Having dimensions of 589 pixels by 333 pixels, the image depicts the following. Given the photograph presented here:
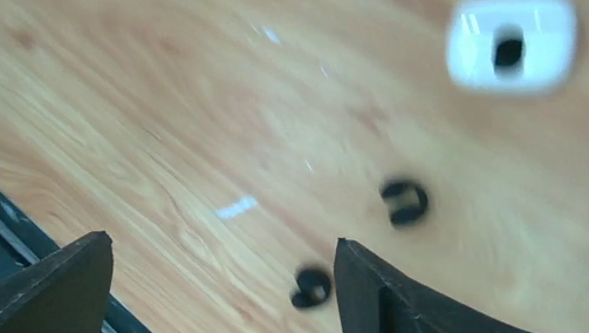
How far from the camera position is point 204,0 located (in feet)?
1.022

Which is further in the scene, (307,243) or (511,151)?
(307,243)

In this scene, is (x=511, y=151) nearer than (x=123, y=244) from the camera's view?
Yes

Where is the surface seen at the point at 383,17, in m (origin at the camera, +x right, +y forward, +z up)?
(0.047, 0.278, 0.080)

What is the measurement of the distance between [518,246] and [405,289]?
0.615ft

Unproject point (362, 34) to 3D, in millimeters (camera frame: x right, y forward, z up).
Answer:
(36, 282, 72)

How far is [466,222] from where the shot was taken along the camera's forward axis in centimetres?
27.0

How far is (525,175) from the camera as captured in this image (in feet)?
0.856

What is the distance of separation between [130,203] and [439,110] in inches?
8.12

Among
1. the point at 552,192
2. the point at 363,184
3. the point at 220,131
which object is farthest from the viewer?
the point at 220,131

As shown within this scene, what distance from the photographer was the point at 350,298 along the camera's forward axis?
0.120 meters

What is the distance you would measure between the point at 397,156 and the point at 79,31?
0.235 m

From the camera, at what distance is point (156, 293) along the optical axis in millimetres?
334

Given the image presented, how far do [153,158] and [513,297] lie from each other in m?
0.226

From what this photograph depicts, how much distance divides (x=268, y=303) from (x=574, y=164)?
0.590 ft

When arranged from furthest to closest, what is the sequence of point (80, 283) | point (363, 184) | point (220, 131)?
point (220, 131) → point (363, 184) → point (80, 283)

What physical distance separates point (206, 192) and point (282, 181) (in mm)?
52

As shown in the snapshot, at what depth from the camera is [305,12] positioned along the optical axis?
11.48 inches

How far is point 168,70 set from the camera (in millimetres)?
322

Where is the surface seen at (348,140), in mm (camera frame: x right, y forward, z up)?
(29, 288, 15)

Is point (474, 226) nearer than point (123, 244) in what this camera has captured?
Yes

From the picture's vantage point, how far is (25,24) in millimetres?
360

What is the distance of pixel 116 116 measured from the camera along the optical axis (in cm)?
33.7
